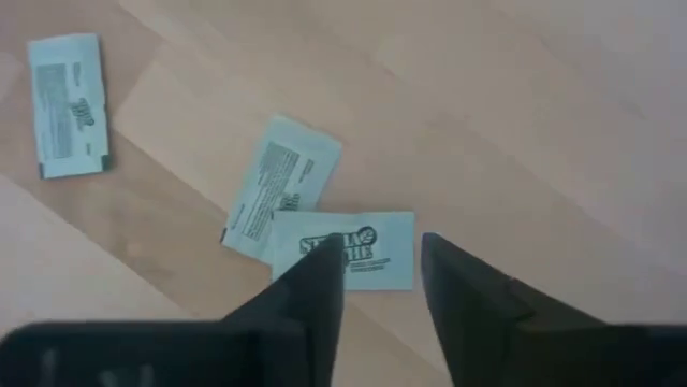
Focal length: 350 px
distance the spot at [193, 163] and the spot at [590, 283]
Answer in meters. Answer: About 0.191 m
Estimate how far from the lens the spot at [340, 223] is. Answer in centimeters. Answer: About 16.2 cm
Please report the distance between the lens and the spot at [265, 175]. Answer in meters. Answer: About 0.162 m
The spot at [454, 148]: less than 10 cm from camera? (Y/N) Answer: N
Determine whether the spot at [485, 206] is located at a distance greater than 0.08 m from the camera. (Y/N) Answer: Y
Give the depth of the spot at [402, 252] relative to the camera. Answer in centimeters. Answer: About 16.2 cm
